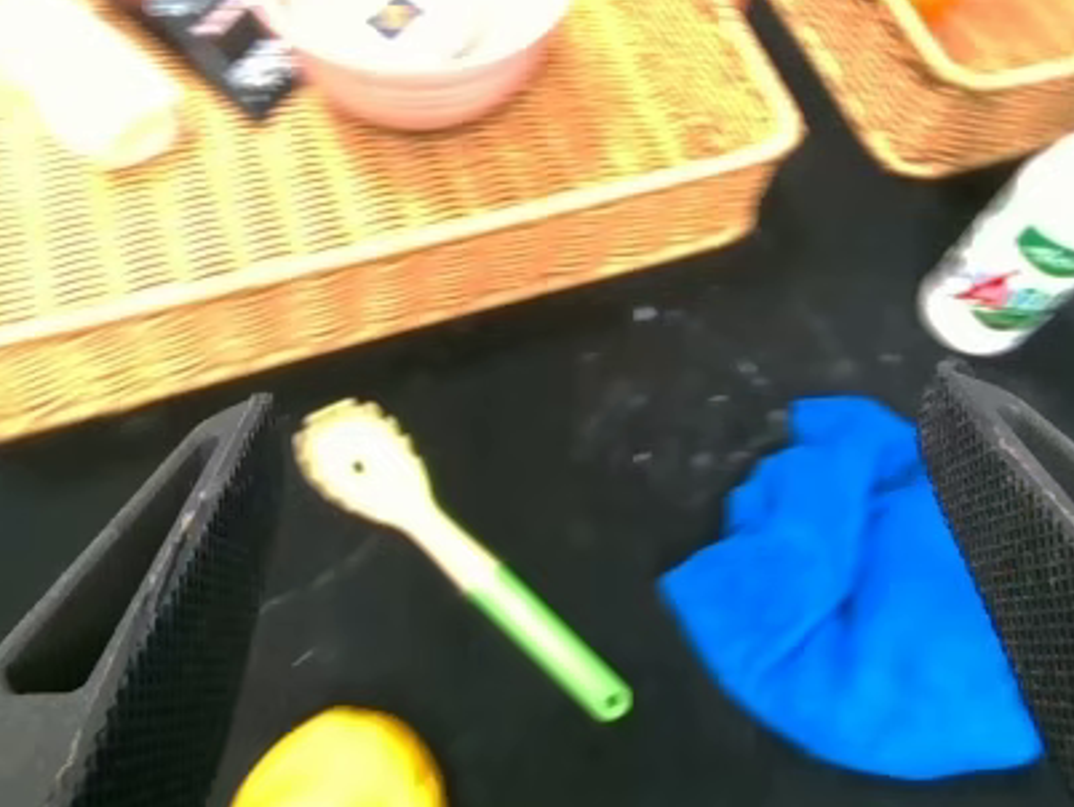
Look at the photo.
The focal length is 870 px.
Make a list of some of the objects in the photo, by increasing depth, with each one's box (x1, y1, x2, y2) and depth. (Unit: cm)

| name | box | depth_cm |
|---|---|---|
| blue cloth | [663, 398, 1042, 780] | 32.7 |
| green handled pasta spoon | [294, 401, 633, 721] | 36.9 |

